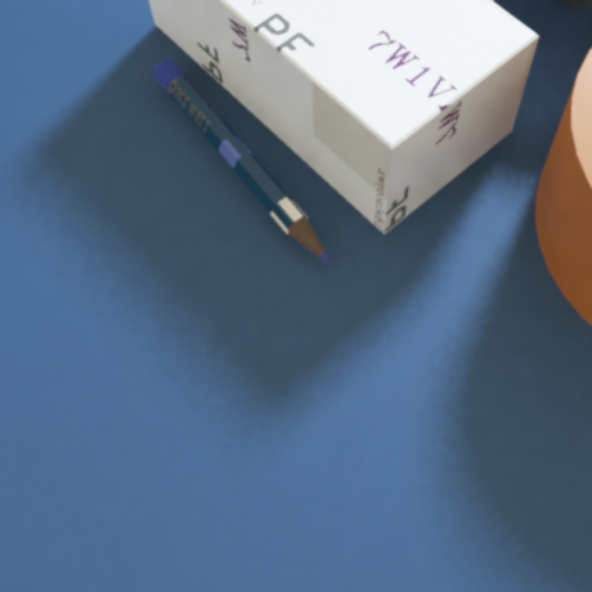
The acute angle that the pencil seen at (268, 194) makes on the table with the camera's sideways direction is 54 degrees.
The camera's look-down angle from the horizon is 63 degrees.
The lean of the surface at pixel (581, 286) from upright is 0 degrees.
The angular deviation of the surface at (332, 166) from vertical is 0 degrees.
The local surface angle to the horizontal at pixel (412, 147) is 90 degrees.
